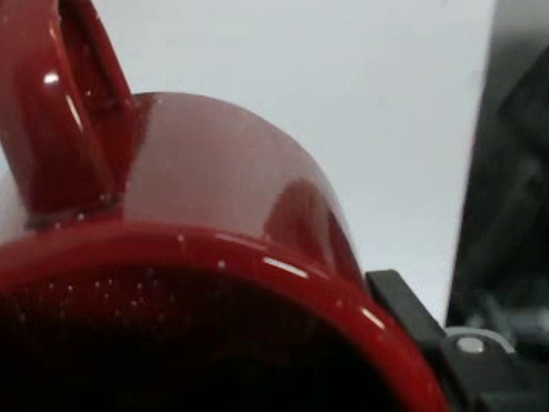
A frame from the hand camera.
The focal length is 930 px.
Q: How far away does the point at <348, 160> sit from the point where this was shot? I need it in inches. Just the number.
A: 18.7
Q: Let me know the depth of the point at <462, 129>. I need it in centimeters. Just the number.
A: 48.2
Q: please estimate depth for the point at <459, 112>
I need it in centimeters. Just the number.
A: 48.3
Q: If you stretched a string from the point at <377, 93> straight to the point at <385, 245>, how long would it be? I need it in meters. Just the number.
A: 0.079
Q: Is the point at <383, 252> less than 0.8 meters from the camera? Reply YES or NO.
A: YES
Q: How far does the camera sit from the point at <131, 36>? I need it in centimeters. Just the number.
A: 47.5
